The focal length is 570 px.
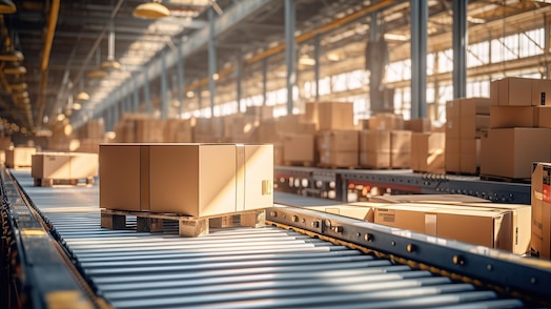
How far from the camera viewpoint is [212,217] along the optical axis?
3.22 meters

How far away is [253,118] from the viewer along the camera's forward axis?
42.3 ft

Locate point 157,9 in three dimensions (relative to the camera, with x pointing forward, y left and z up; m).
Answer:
(9.19, 1.89, 2.31)

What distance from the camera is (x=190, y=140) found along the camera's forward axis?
46.6 ft

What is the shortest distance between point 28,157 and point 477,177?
1019 centimetres

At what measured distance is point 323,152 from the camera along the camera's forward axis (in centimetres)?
879

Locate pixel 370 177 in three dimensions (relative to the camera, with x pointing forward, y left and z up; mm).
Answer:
(7392, -1226, -291)

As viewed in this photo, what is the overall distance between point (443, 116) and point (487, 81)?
2.14 m

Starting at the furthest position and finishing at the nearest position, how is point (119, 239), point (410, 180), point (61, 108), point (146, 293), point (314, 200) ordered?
point (61, 108), point (314, 200), point (410, 180), point (119, 239), point (146, 293)

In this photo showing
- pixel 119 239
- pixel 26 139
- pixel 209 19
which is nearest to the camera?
pixel 119 239

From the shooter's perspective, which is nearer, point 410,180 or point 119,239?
point 119,239

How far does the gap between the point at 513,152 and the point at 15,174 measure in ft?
27.1

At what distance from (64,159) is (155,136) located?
281 inches

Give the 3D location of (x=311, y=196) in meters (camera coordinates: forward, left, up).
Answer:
(9.00, -0.57, -0.65)

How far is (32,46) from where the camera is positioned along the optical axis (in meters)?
22.4

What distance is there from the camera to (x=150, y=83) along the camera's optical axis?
107 feet

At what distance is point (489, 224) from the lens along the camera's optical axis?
3535mm

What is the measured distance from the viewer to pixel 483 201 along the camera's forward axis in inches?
190

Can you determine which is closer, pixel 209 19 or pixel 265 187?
pixel 265 187

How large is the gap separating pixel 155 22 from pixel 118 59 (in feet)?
27.5

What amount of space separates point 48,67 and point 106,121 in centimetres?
2146

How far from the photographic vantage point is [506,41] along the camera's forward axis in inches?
683

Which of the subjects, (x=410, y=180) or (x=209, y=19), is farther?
(x=209, y=19)
